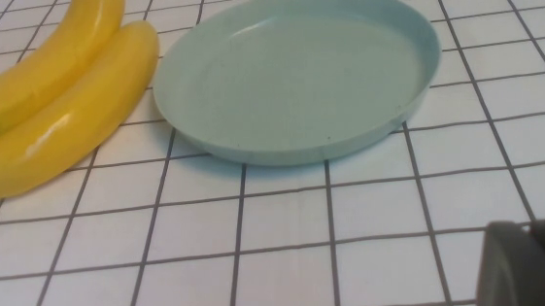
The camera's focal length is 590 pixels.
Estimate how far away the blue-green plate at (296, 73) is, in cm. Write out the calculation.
Physical size: about 18.4 cm
Edge pixels: (153, 96), (439, 60)
Apparent size = sqrt((439 - 153)^2 + (96 - 60)^2) = 288 px
Depth = focal length * physical size / apparent size = 590 * 18.4 / 288 = 37.7 cm
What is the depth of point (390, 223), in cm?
29.6
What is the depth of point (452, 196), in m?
0.30
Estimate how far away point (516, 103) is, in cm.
35.6
